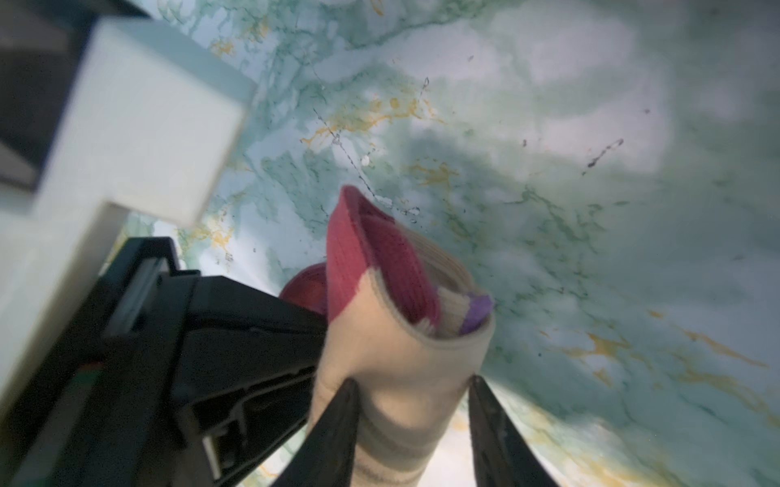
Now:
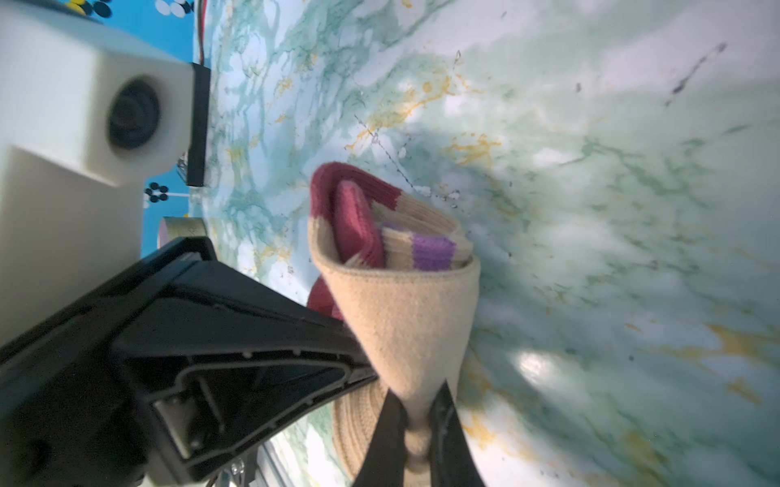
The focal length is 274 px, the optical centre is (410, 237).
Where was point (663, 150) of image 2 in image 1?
[577, 207]
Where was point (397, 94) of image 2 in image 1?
[363, 101]
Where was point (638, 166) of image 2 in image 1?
[559, 216]
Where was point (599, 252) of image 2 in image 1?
[526, 276]
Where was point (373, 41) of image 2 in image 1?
[338, 36]
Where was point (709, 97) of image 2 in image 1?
[610, 176]
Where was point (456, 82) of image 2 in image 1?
[422, 107]
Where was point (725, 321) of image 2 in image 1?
[599, 332]
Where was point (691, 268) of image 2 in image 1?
[584, 295]
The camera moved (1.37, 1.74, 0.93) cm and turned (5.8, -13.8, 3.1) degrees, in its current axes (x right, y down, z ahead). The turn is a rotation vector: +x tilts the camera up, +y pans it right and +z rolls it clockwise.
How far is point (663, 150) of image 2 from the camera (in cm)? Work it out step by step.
In image 1: (577, 207)
Lens distortion: small
With the camera's turn undone = (577, 207) rotated by (-5.8, 13.8, -3.1) degrees = (682, 219)
Parallax in y = 219 - 150 = 69 px
Pixels from centre = 219 - 237 = -18 px
Depth = (focal length * move down - pixels from centre * move ahead) / parallax = (274 * 1.74 - (-18) * 0.93) / 69 = (476.76 - (-16.74)) / 69 = 493.5 / 69 = 7.2 cm
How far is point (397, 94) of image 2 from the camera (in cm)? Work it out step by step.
In image 1: (363, 101)
Lens distortion: small, but non-square pixels can throw off triangulation
Estimated depth: about 13.5 cm
